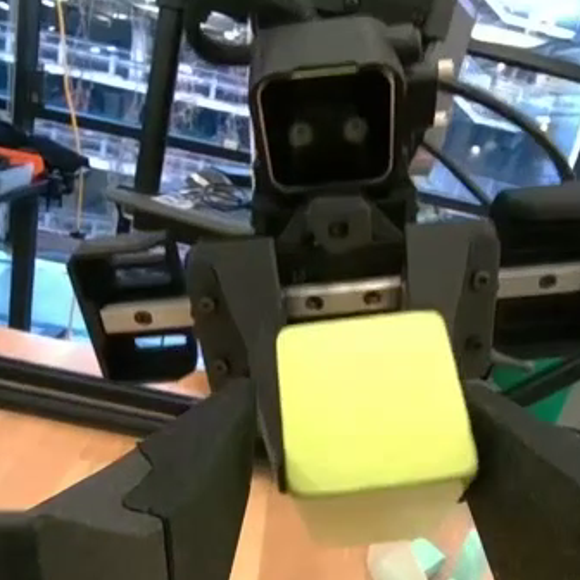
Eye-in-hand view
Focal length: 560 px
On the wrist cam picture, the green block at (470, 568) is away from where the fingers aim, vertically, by 0.307 metres down.
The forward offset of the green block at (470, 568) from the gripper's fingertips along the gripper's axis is 0.267 metres.
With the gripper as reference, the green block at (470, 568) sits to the right.
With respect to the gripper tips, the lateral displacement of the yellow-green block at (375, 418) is 0.002 metres right.
